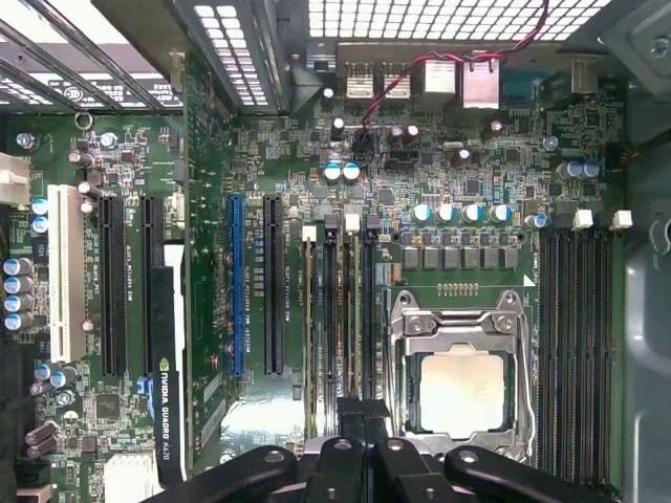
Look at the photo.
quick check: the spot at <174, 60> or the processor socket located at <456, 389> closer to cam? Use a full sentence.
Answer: Between the processor socket located at <456, 389> and the spot at <174, 60>, the nearer to the camera turns out to be the spot at <174, 60>.
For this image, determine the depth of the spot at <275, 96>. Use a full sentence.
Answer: The camera sees the spot at <275, 96> at a depth of 0.191 meters.
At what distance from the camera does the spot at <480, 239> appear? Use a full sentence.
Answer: In this image, the depth of the spot at <480, 239> is roughly 0.217 meters.
